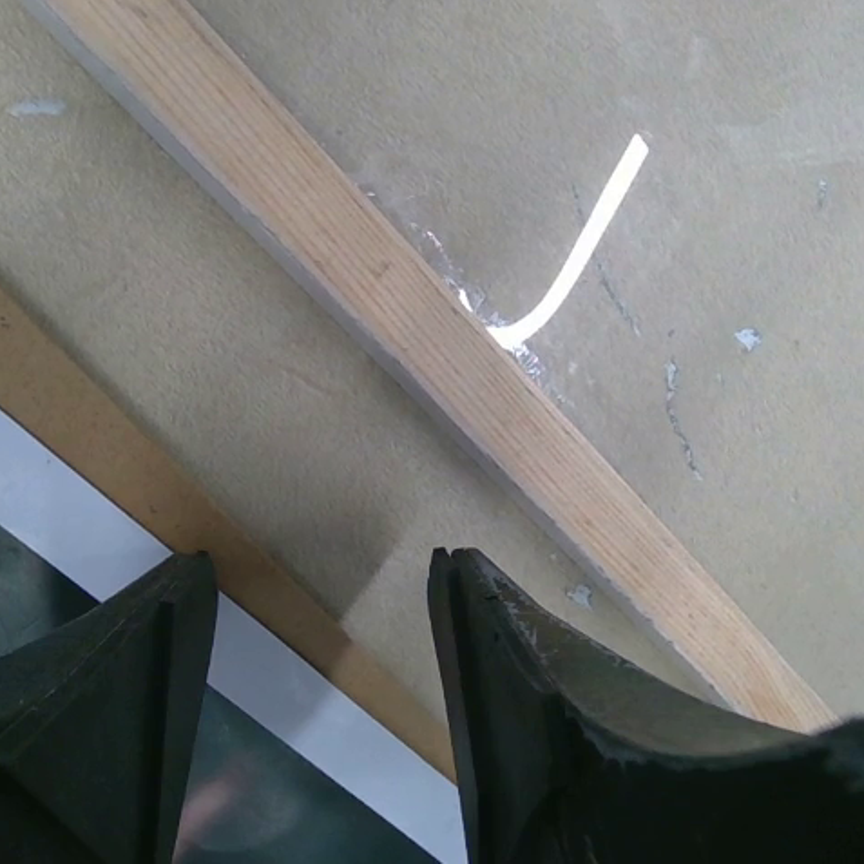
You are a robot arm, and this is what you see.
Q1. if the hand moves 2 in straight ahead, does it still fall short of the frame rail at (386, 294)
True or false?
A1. false

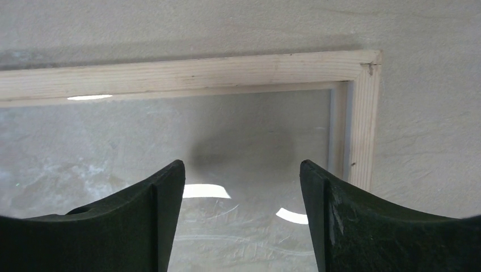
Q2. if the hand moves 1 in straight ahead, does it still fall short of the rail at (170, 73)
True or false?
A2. true

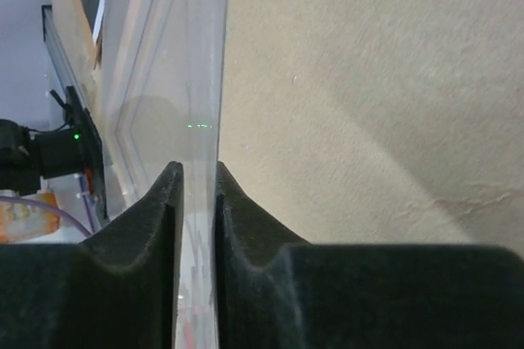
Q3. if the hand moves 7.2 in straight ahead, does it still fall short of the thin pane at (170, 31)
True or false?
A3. false

